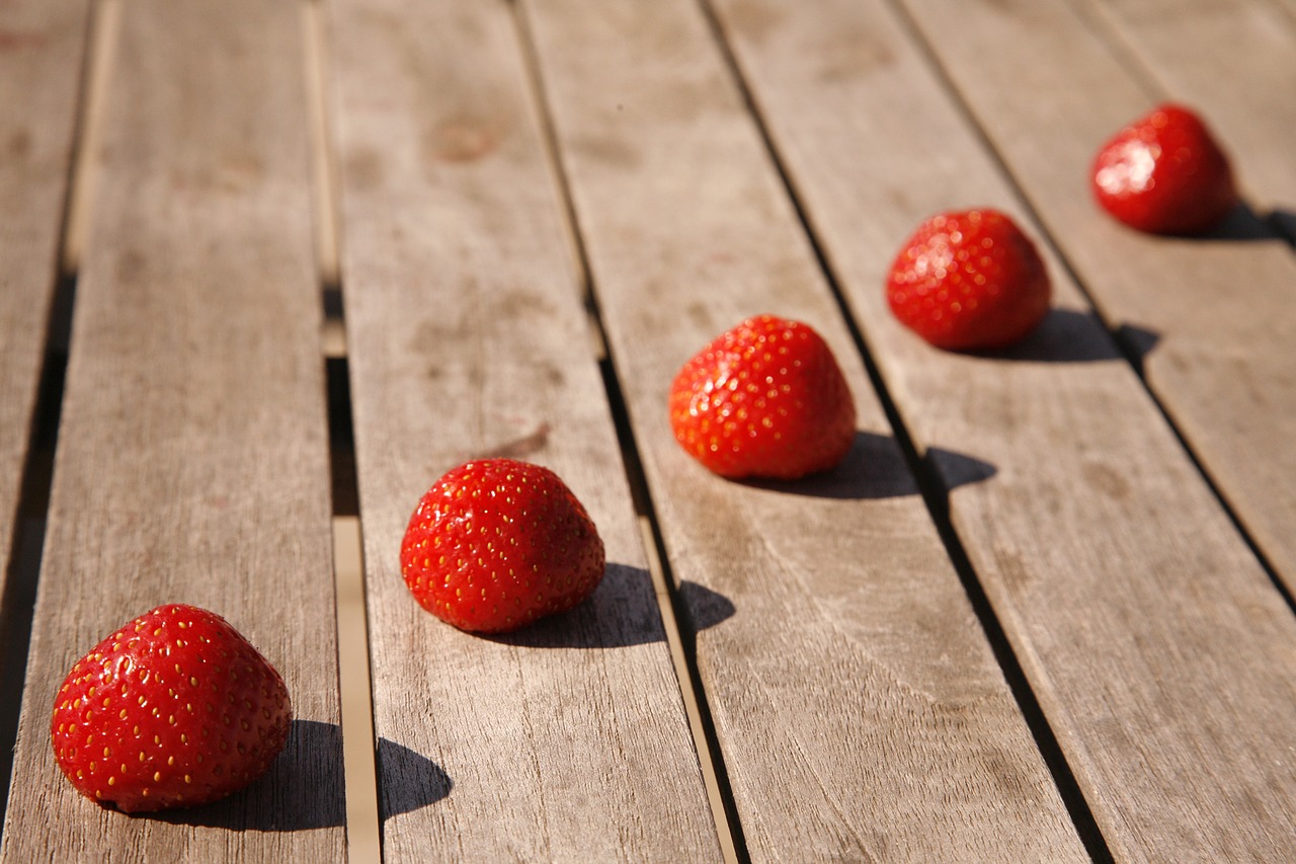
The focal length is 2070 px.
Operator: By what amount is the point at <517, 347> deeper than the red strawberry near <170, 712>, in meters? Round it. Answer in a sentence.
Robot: Along the optical axis, the point at <517, 347> lies beyond the red strawberry near <170, 712> by 0.10 m.
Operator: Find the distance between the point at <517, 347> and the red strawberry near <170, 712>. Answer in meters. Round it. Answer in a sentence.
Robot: In the real scene, the point at <517, 347> and the red strawberry near <170, 712> are separated by 0.12 m, point to point.
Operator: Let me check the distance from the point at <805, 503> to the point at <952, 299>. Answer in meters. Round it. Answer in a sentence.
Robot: From the point at <805, 503> to the point at <952, 299> it is 0.06 m.
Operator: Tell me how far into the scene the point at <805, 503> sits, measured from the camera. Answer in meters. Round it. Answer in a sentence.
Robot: From the viewpoint of this photo, the point at <805, 503> is 0.36 m away.
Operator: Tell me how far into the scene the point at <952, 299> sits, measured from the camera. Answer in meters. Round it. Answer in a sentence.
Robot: In this image, the depth of the point at <952, 299> is roughly 0.40 m.
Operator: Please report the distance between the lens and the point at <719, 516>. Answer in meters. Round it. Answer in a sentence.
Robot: The point at <719, 516> is at a depth of 0.36 m.
